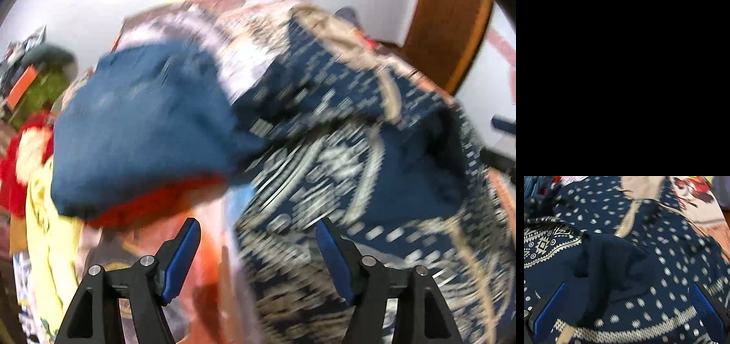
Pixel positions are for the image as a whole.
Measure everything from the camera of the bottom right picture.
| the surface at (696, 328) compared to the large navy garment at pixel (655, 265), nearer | The surface at (696, 328) |
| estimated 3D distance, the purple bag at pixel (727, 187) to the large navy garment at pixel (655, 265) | 133 centimetres |
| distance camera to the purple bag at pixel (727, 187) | 96 centimetres |
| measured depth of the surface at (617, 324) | 18 centimetres |
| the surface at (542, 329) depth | 7 centimetres |
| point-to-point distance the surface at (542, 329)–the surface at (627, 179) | 36 centimetres |
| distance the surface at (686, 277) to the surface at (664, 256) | 5 centimetres |
